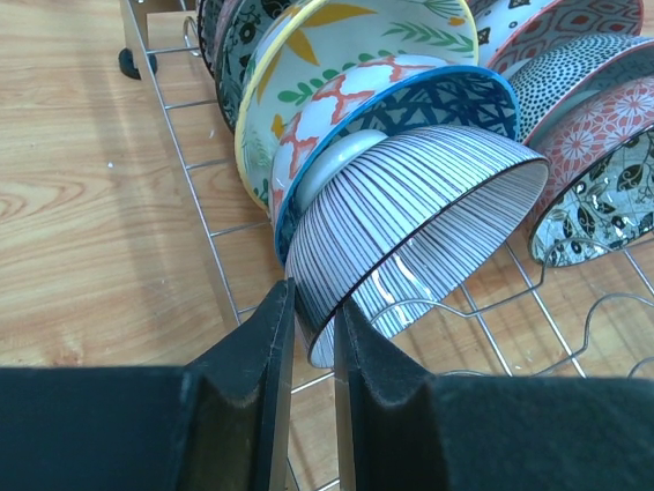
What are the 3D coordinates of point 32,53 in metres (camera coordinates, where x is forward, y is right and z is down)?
(0.273, -0.183, -0.119)

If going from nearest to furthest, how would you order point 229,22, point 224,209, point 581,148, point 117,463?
point 117,463 → point 229,22 → point 581,148 → point 224,209

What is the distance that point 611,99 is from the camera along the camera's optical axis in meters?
0.202

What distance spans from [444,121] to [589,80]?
0.229 ft

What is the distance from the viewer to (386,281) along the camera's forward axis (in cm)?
20.4

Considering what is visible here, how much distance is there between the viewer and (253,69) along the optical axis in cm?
16.5

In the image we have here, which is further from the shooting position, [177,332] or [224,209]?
[224,209]

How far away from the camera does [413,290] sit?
8.09 inches

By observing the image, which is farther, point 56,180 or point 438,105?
point 56,180

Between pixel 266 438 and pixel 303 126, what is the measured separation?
11.6 centimetres

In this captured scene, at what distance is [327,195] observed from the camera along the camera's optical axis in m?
0.147

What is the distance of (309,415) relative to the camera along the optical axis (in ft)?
0.747

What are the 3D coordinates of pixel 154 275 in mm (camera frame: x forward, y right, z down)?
(236, -91, 16)

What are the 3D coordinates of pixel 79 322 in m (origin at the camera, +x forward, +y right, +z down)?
(0.215, -0.120, 0.037)

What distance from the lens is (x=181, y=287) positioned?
0.779 ft

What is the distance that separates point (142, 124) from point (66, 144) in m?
0.045

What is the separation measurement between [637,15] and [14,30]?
36.0 centimetres

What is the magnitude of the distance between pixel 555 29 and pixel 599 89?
0.127 ft

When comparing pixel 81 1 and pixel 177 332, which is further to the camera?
pixel 81 1

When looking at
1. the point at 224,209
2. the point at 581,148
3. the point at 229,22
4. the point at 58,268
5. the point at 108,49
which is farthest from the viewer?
the point at 108,49

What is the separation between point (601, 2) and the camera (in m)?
0.219

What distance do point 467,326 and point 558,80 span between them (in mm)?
146

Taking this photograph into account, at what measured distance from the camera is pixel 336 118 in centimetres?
14.5
